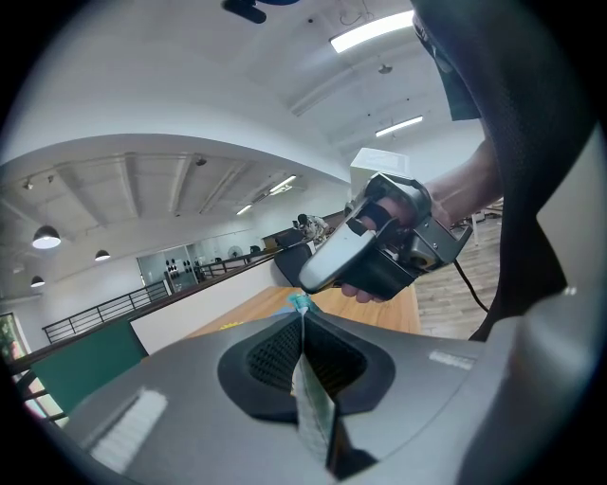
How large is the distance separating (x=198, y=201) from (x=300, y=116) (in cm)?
473.3

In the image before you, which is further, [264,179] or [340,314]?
[264,179]

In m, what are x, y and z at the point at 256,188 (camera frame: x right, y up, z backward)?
(-1.836, 2.070, -5.311)

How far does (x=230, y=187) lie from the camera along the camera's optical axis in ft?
15.025

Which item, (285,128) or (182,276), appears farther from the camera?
(182,276)

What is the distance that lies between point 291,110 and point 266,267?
2848 mm

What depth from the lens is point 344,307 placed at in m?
0.594

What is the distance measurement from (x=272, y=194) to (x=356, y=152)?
11.390 ft

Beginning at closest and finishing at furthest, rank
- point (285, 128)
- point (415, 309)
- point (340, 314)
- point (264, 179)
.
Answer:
1. point (415, 309)
2. point (340, 314)
3. point (285, 128)
4. point (264, 179)

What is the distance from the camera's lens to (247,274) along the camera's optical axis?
3.245 ft

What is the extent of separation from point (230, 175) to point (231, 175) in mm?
40

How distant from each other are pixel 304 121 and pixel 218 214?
16.955 feet

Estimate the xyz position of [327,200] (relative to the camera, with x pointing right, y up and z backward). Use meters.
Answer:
(0.881, 1.472, -4.975)

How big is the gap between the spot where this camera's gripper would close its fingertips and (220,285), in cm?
92.3

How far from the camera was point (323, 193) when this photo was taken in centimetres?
501.1

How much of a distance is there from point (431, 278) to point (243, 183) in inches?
218.98

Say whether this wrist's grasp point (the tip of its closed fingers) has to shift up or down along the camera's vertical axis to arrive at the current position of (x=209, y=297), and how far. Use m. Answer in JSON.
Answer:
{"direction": "down", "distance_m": 0.294}

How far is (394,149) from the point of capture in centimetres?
338.4

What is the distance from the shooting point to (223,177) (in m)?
3.887

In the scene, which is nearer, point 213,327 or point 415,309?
point 415,309

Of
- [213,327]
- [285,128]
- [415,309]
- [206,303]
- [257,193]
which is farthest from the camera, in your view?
[257,193]

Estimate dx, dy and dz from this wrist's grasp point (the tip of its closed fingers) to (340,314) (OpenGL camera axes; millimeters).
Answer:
(146, -255, -437)

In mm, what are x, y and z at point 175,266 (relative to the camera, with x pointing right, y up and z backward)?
(-5698, -1145, -5118)

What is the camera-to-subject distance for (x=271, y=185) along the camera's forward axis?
5.052 m

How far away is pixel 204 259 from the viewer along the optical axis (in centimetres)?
536.0

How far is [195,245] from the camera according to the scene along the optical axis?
535.8 centimetres

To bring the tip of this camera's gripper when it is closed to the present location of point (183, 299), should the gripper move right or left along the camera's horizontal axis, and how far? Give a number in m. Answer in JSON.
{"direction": "left", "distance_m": 0.682}
